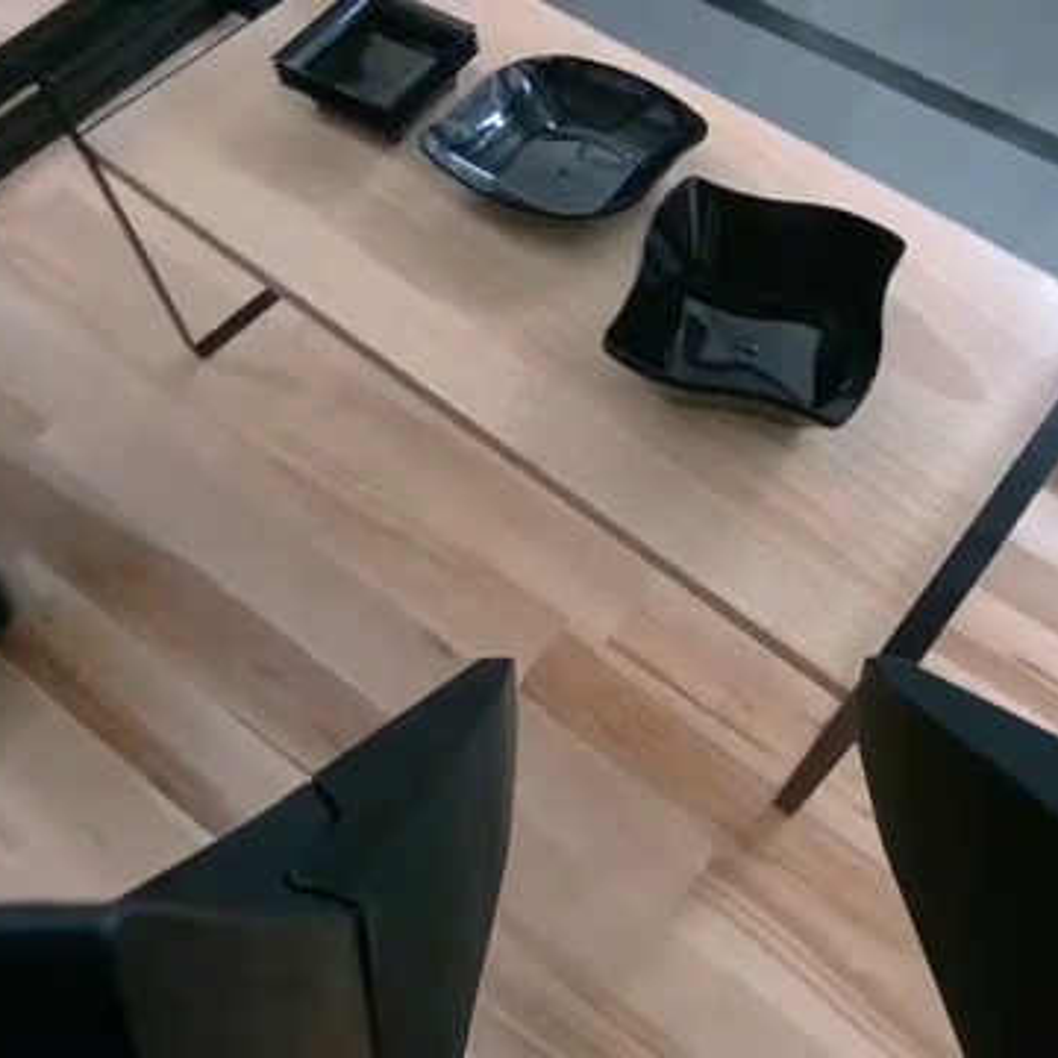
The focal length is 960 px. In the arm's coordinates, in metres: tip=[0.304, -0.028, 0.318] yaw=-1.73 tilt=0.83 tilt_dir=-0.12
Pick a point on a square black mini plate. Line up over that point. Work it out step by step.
Square black mini plate: at (374, 60)
Spot straight below the gripper: (671, 929)
Offset right in the picture: about -0.121 m
Offset up in the picture: about 0.330 m
Picture right, in the arm's axes = (cos(yaw), sin(yaw)) = (cos(-1.73), sin(-1.73)) = (-0.159, -0.987)
Picture up, in the arm's axes = (-sin(yaw), cos(yaw)) = (0.987, -0.159)
Move = offset right * picture right + offset up * picture up = -0.121 * (-0.159, -0.987) + 0.330 * (0.987, -0.159) = (0.345, 0.067) m
Target = tip + move = (0.304, -0.028) + (0.345, 0.067) = (0.649, 0.039) m
Distance to move = sqrt(0.345^2 + 0.067^2) = 0.351 m
Lined up before moving (within 0.02 m)? 0.351 >= 0.02, so no
